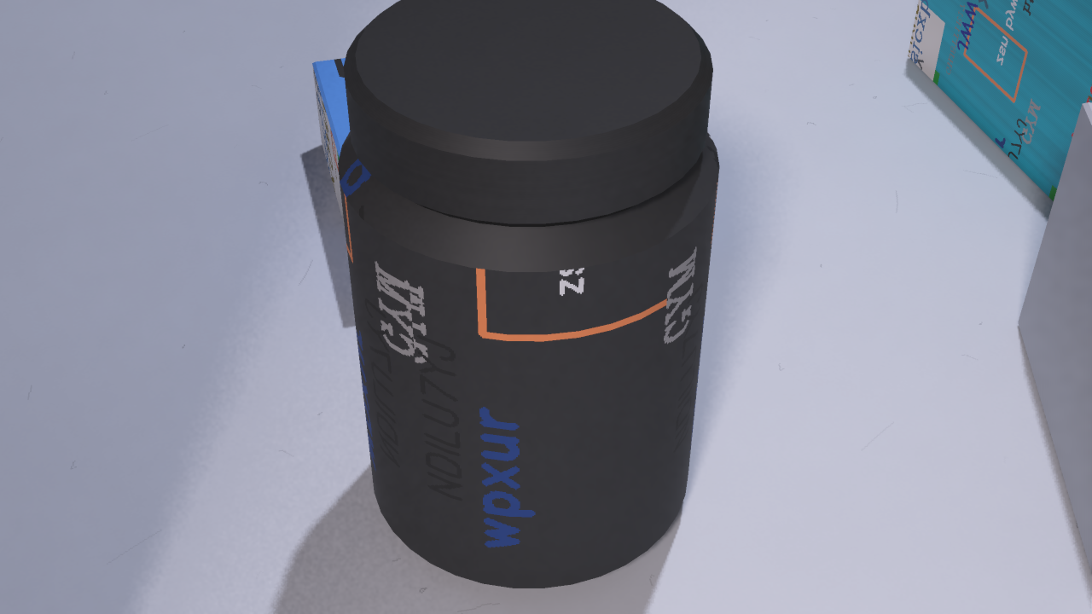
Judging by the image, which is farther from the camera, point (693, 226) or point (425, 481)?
point (425, 481)

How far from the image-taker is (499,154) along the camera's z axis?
0.19 meters

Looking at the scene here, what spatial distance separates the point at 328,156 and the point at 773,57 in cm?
14.3

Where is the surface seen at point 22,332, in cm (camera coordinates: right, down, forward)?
(-12.1, 0.6, 31.2)

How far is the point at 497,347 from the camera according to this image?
8.31 inches

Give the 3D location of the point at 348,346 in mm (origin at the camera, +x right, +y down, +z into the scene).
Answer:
(-45, 9, 309)

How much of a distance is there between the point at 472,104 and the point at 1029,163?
213 millimetres

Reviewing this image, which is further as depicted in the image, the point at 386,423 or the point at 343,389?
the point at 343,389

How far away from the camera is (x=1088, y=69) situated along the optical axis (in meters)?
0.33

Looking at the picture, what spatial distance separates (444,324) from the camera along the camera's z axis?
0.693 ft

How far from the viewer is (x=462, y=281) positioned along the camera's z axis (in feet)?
0.67

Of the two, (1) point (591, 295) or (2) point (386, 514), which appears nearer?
(1) point (591, 295)

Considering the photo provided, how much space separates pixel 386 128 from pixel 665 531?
0.336ft

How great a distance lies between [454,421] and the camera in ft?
0.74

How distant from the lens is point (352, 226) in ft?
0.71

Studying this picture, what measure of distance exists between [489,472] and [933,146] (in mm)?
201

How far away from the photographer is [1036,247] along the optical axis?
339 millimetres
